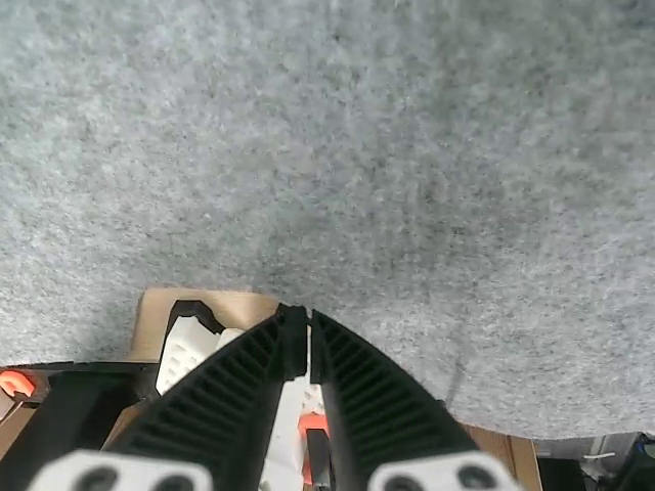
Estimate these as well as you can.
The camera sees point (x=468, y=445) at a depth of 8.4 centimetres.
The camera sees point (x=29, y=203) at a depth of 20.0 centimetres.
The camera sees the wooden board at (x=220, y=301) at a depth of 22.1 centimetres.
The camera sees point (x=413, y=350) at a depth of 22.1 centimetres.
